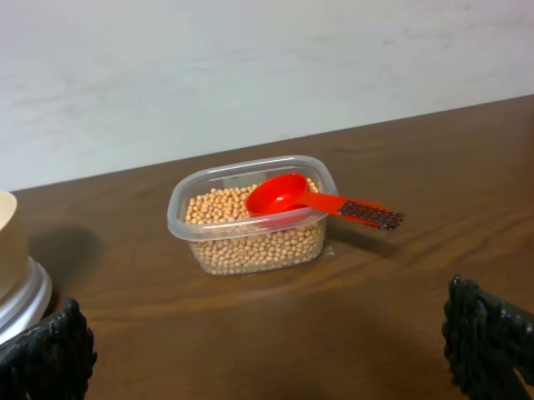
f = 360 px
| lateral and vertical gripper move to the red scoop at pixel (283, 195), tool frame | right 24 mm, down 66 mm |
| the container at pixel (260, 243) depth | 321 mm |
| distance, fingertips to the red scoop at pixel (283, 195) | 247 mm |
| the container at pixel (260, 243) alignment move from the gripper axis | right 3 mm, down 99 mm |
